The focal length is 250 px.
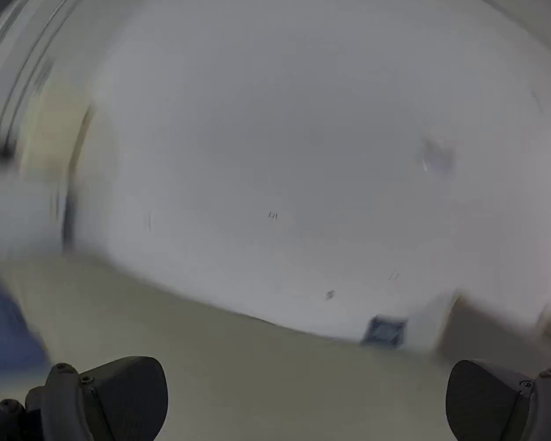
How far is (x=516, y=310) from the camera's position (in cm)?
89.5

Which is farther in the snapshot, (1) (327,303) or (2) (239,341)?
(1) (327,303)

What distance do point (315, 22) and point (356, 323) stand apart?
164.5cm

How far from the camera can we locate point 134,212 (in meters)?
1.26

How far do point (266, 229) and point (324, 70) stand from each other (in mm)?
863

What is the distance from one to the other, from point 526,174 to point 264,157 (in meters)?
1.48

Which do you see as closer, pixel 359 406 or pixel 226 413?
pixel 226 413

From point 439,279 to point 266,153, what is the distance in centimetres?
102.5

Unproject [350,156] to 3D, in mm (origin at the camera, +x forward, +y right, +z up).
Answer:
(1092, 340, 299)

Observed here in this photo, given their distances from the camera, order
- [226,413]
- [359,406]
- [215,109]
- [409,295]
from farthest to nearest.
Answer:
[215,109]
[409,295]
[359,406]
[226,413]

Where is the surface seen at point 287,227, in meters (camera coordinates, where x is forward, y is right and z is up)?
(1.123, 0.054, -0.030)

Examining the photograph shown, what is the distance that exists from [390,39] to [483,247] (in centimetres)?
125.2

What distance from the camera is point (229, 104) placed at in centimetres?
119.6

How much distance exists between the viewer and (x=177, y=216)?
121.3 centimetres

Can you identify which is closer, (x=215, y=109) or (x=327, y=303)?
(x=327, y=303)

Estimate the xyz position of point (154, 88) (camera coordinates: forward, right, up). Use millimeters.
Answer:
(1283, -745, 795)

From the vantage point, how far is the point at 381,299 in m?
1.04

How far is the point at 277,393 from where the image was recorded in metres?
0.57

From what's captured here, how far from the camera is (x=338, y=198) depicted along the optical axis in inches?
43.03

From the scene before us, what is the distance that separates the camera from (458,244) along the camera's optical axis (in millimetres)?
987

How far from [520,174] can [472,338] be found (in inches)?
38.61

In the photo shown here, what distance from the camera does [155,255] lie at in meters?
1.23

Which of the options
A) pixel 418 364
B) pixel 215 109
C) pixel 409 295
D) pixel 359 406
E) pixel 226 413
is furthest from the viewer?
pixel 215 109
